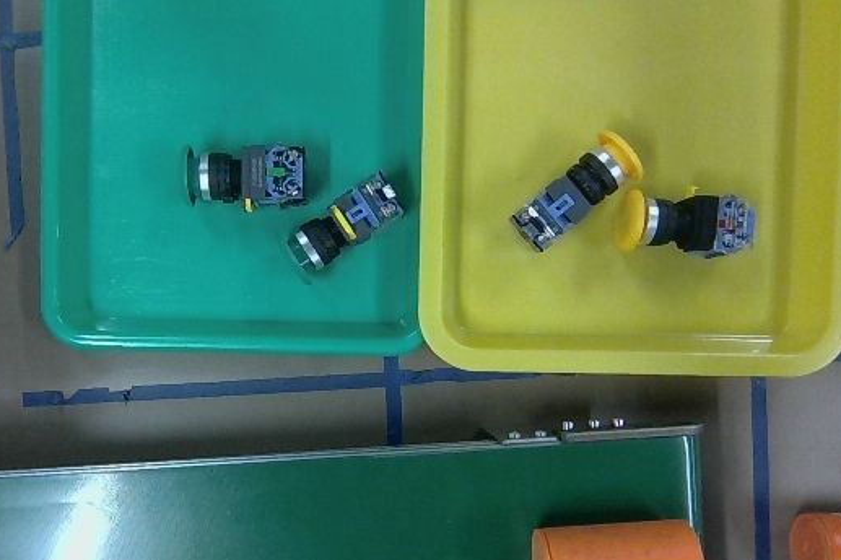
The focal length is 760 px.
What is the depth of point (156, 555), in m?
0.440
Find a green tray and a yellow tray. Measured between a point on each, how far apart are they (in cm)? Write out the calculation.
Green tray: pixel (165, 62), depth ≈ 49.5 cm
Yellow tray: pixel (727, 74), depth ≈ 48.1 cm
Difference across the image ≈ 36.2 cm
Depth difference = 49.5 - 48.1 = 1.4 cm
Straight-line distance = √(difference across the image² + depth difference²) = √(36.2² + 1.4²) = 36.2 cm
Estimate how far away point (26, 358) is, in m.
0.510
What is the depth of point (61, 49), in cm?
47.9
